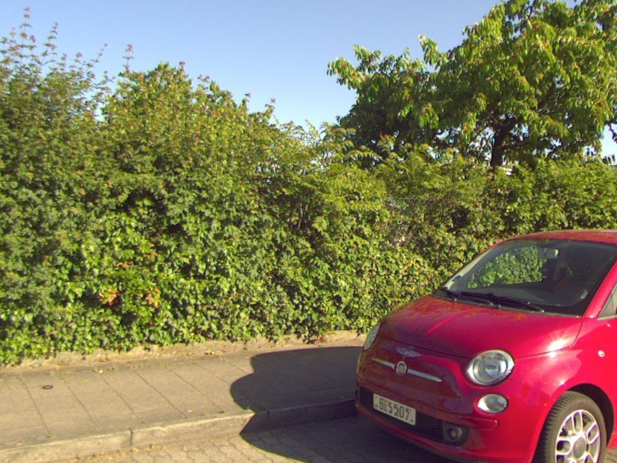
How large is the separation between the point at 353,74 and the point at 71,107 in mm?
5789

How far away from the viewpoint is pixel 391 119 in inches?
472

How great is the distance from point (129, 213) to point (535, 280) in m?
3.75

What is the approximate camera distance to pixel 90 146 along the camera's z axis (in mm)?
5887

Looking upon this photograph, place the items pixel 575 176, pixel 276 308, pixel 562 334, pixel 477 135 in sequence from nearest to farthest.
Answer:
pixel 562 334, pixel 276 308, pixel 575 176, pixel 477 135

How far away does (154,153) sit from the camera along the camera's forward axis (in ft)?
20.5

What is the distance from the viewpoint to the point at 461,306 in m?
4.03

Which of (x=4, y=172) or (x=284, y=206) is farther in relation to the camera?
(x=284, y=206)

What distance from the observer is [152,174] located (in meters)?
5.99

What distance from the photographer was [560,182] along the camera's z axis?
895cm

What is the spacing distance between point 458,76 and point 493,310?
19.5 ft

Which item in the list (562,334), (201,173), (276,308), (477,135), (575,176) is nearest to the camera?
(562,334)

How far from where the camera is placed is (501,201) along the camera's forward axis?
8.43m

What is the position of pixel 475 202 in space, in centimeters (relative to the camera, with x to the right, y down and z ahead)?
(217, -36, 833)

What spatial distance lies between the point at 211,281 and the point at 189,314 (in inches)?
15.9

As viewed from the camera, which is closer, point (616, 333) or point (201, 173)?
point (616, 333)

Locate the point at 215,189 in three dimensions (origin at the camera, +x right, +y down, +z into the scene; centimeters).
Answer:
(-95, -41, 648)

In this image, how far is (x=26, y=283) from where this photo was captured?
218 inches

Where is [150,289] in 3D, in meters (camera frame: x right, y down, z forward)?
(-1.53, 0.54, 6.12)

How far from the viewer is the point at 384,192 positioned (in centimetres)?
829

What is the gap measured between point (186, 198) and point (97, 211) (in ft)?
2.79

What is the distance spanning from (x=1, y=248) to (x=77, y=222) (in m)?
0.68
